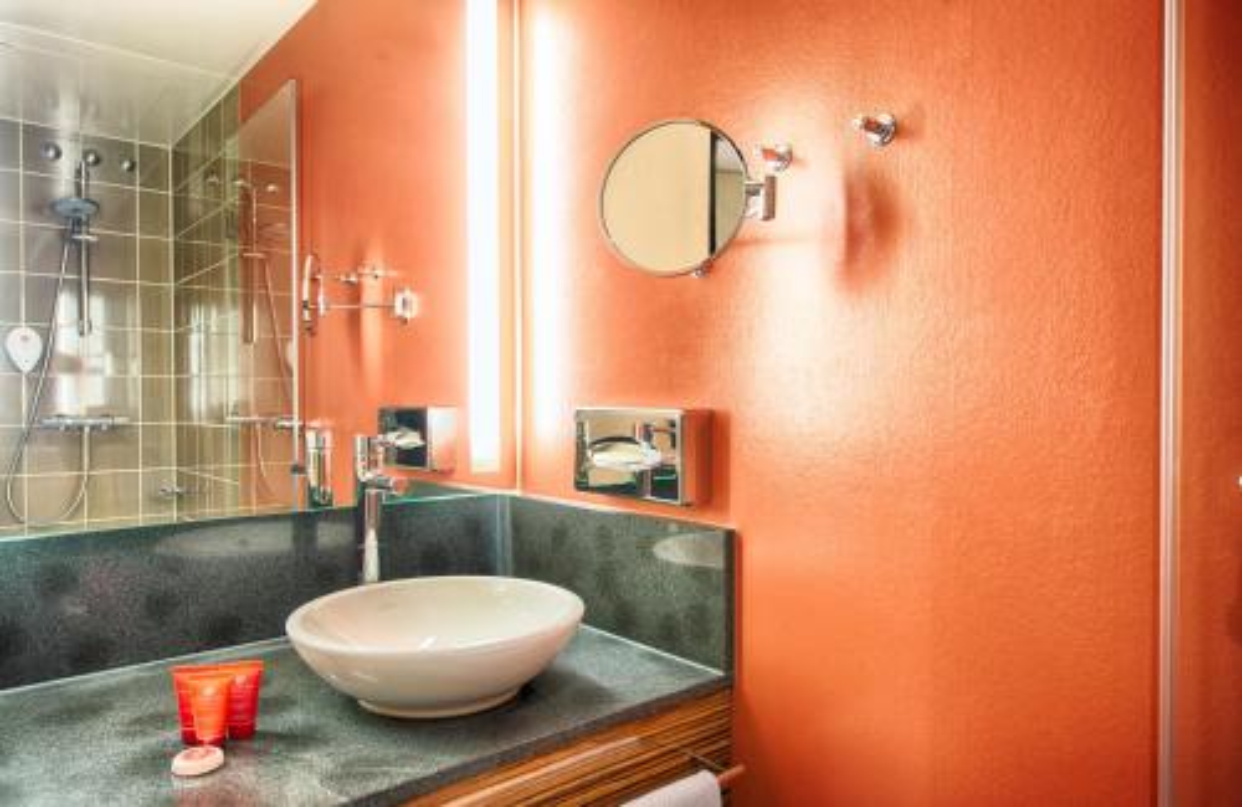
- the wall-mounted dispenser at (x=644, y=453) depth: 1.8 m.
- point (x=1076, y=418) distance from viewpoint: 1.3 m.
- the wall-mounted dispenser at (x=644, y=453) to point (x=1076, y=418) dist: 0.7 m.
- depth of point (x=117, y=135): 1.7 m.
- estimated depth of point (x=808, y=554): 1.6 m.
- measured distance point (x=1024, y=326) to point (x=117, y=135): 1.4 m.
